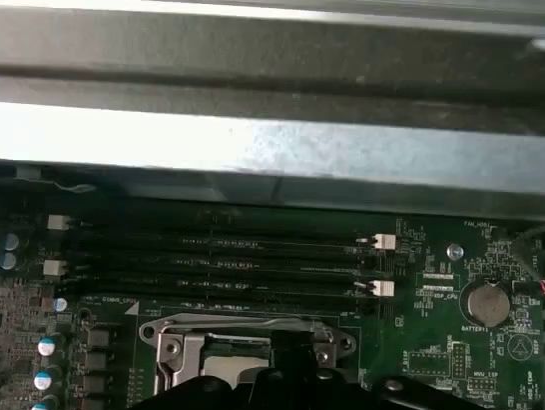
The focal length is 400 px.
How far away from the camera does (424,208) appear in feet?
0.604

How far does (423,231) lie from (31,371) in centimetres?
20.0

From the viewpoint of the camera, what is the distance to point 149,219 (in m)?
0.193

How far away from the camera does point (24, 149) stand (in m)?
0.046

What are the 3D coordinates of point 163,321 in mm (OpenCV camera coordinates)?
(-52, 55, 188)

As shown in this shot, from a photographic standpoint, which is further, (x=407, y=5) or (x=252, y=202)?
(x=407, y=5)

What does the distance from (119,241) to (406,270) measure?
0.140 meters

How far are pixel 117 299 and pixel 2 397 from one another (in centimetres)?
6.9

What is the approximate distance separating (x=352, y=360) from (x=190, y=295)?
0.083 metres

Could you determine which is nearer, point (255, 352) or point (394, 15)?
point (255, 352)

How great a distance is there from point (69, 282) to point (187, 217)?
6.1cm

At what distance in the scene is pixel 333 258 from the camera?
0.627 ft

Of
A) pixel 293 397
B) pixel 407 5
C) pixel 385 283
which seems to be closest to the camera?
pixel 293 397

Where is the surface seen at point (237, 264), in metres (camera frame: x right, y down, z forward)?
(-0.017, 0.028, 0.191)

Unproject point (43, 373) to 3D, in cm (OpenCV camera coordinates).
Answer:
(-10.3, 7.6, 17.7)

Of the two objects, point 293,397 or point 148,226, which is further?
point 148,226

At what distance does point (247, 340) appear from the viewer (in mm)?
186

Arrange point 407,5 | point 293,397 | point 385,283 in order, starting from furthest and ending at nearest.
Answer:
point 407,5, point 385,283, point 293,397

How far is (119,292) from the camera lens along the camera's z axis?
189mm

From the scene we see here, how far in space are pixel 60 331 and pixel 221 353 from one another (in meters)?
0.078

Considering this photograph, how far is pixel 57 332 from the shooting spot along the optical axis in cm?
18.6

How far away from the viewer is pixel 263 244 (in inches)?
7.55

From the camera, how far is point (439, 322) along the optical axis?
0.193m
